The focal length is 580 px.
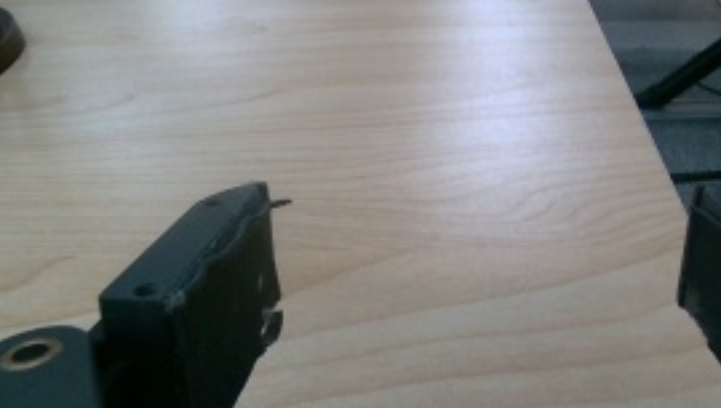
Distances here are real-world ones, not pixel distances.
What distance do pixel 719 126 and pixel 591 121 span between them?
1.225 metres

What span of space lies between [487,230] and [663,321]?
58 millimetres

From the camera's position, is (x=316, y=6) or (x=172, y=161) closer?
(x=172, y=161)

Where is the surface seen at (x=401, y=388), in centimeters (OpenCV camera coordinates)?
(1.1, 4.6, 14.6)

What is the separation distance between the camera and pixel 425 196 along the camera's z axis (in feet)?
0.649

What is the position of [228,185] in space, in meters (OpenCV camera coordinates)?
(-0.046, -0.007, 0.214)

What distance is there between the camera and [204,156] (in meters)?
0.229

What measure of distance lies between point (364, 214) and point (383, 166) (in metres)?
0.026

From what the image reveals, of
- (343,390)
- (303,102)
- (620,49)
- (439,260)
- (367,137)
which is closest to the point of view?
(343,390)

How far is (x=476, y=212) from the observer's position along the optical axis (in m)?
0.189

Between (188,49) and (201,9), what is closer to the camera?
(188,49)

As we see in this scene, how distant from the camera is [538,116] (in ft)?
0.734

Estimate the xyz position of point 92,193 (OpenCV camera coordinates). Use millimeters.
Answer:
(-95, -4, 220)

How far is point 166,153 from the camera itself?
0.234 meters

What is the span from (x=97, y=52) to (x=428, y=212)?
209 mm

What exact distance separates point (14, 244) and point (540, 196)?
17.5cm

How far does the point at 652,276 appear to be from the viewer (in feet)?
0.525

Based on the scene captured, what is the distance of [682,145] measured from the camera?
1176 mm

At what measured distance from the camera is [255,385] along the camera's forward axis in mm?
153

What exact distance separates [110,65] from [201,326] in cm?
25.5

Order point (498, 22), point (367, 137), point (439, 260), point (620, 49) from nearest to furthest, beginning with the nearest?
point (439, 260) < point (367, 137) < point (498, 22) < point (620, 49)

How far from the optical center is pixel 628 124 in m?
0.213

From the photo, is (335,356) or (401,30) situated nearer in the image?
(335,356)
